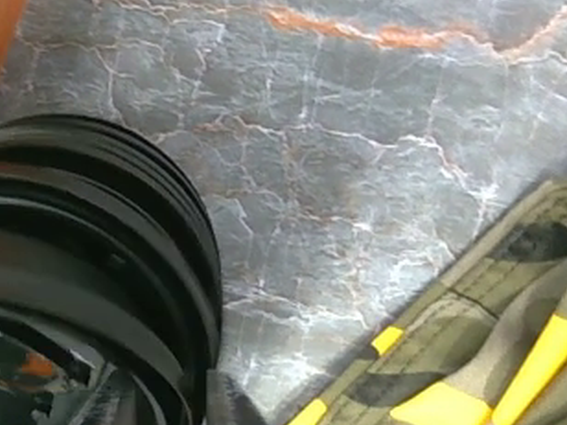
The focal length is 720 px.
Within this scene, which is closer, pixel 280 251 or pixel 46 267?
pixel 46 267

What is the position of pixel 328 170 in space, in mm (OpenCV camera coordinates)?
(13, -13, 231)

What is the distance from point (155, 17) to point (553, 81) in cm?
12.1

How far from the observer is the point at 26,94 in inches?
8.47

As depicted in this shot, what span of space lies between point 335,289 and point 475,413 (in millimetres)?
61

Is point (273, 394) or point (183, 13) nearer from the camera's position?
point (183, 13)

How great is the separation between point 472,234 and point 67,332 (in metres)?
0.153

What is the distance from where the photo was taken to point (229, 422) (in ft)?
0.361

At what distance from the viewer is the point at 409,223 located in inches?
9.37

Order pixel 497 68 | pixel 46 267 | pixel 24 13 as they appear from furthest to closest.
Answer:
pixel 497 68 → pixel 24 13 → pixel 46 267

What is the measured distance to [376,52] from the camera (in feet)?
0.740

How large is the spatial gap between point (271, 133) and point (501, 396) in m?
0.111

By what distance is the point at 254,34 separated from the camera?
0.220 meters

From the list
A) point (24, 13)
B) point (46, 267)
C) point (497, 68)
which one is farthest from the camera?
point (497, 68)

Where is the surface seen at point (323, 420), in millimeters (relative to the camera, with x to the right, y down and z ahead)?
(13, 70, 240)

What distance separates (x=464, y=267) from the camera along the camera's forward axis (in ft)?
0.791

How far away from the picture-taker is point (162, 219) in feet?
0.527

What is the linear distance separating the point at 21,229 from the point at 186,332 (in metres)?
0.039

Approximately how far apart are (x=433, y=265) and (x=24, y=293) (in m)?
0.153

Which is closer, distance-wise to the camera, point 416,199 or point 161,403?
point 161,403

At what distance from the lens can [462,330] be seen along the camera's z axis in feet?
0.800

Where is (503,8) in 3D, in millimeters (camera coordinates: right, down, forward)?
(63, -59, 227)

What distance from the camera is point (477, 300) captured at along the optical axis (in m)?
0.242
